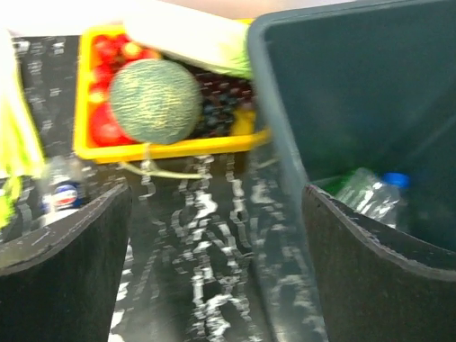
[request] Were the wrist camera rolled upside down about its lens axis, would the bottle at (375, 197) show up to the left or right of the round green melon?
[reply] left
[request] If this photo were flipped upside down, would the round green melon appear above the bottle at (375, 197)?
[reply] no
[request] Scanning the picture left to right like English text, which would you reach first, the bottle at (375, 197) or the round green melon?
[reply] the round green melon
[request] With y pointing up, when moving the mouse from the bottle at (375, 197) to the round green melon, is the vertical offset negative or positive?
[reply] positive
